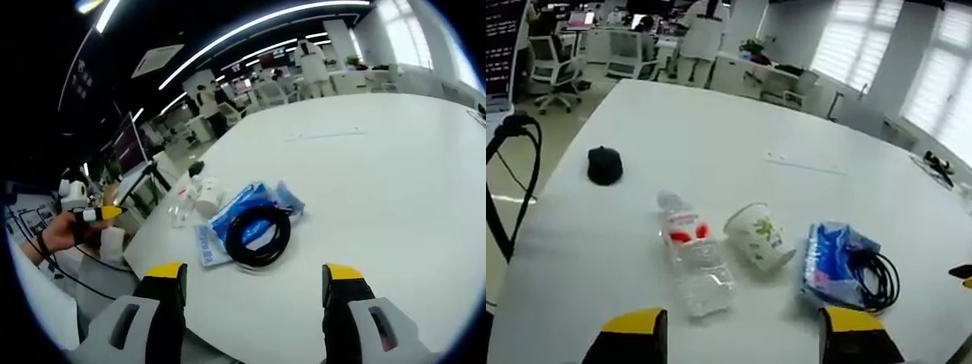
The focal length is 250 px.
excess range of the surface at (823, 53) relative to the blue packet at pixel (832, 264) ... 3.84 metres
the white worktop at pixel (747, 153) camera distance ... 0.62 metres
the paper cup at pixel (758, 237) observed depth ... 0.30 metres
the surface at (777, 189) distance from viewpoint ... 0.52 metres
